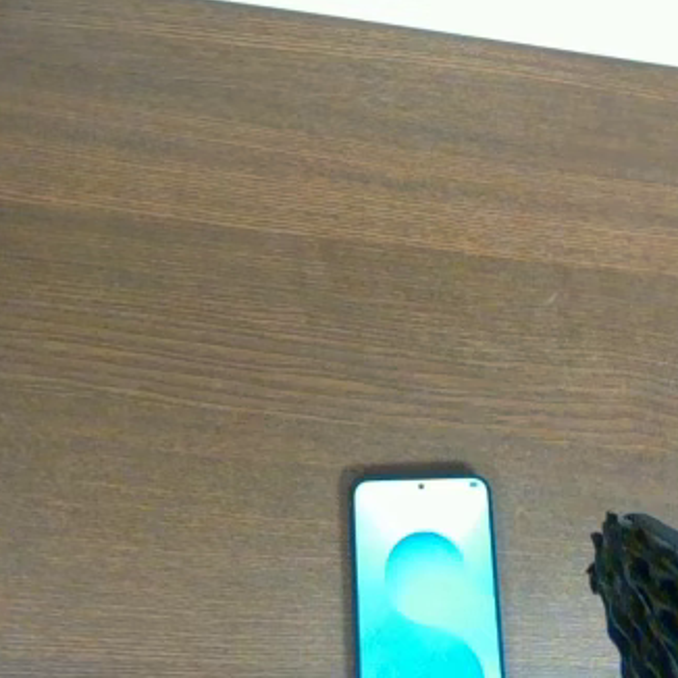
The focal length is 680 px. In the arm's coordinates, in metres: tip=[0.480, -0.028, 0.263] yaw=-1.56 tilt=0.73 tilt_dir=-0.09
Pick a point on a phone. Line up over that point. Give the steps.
Phone: pixel (425, 541)
Spot straight below the gripper: (248, 503)
Error right in the picture ≈ 0.092 m
Error up in the picture ≈ -0.018 m
Picture right, in the arm's axes = (cos(yaw), sin(yaw)) = (cos(-1.56), sin(-1.56)) = (0.011, -1.000)
Picture up, in the arm's axes = (-sin(yaw), cos(yaw)) = (1.000, 0.011)
Move = error right × picture right + error up × picture up = 0.092 × (0.011, -1.000) + (-0.018) × (1.000, 0.011) = (-0.017, -0.092) m
New position = tip + move = (0.480, -0.028) + (-0.017, -0.092) = (0.463, -0.120) m
Length of the move = √((-0.017)² + (-0.092)²) = 0.094 m
Lined up to begin with (within 0.02 m)? 0.094 ≥ 0.02, so no
